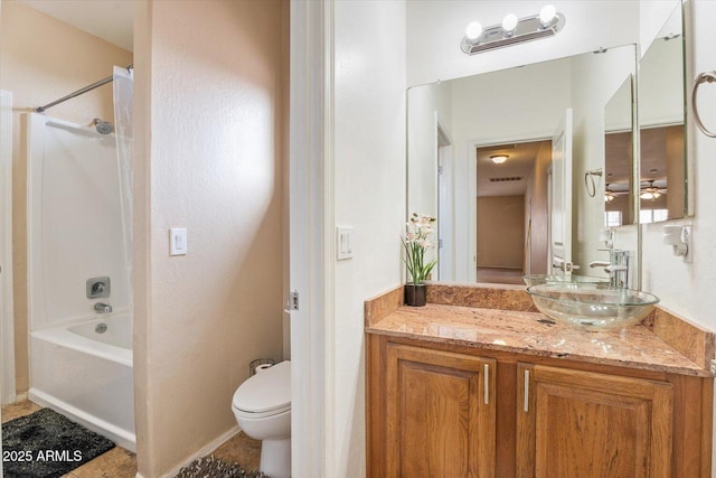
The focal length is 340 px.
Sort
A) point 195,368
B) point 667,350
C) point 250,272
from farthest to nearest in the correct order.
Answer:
1. point 250,272
2. point 195,368
3. point 667,350

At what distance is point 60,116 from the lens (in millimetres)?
2418

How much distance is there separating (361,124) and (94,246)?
2.39 metres

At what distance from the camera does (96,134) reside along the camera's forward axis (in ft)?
8.39

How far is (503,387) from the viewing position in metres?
1.16

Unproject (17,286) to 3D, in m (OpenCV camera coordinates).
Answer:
(-2.23, 0.31, 2.23)

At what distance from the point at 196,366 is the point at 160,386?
0.69ft

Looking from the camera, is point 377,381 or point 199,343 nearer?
point 377,381

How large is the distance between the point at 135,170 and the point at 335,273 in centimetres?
111

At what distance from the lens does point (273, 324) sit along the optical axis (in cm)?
236

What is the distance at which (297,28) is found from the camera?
3.71 feet

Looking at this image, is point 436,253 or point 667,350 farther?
point 436,253

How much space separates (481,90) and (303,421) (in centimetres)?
167

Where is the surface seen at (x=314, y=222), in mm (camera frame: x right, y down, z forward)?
(-141, -55, 1110)

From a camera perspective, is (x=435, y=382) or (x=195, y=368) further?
(x=195, y=368)

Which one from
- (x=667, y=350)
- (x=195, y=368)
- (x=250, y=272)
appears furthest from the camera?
(x=250, y=272)

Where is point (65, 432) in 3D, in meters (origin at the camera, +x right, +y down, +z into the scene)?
(-1.66, 1.10, 1.92)

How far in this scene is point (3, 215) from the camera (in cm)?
214

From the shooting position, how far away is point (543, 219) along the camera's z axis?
166 cm

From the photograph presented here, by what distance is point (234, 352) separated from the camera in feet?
6.65

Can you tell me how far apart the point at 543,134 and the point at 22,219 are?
125 inches

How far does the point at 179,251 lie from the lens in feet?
5.46

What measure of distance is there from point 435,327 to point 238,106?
167 cm
